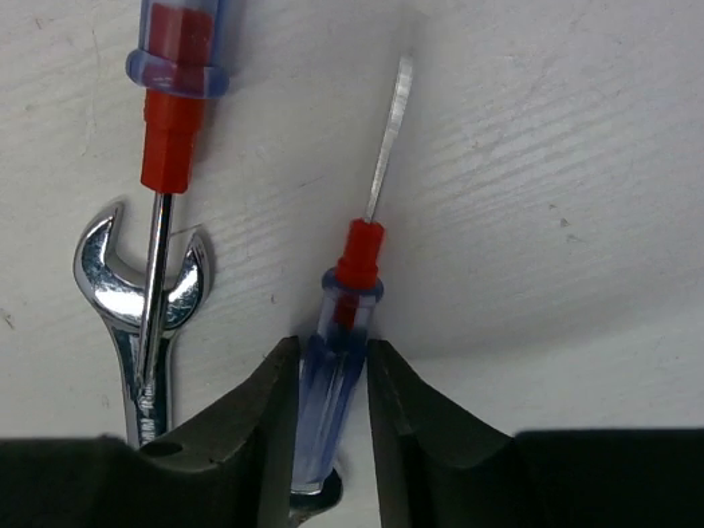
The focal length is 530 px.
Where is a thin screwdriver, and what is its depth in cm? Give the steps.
Position in the image: (334, 358)
Edges: (332, 269), (381, 282)
Size in pixels = √((381 - 332)² + (282 - 269)²) = 51 px
True size ≈ 1.3 cm
Distance = focal length × true size / size in pixels = 530 × 1.3 / 51 = 13.5 cm
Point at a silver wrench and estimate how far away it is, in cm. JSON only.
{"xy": [110, 284], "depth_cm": 14.2}
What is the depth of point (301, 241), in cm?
13.6
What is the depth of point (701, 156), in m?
0.123
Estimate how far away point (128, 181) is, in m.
0.131
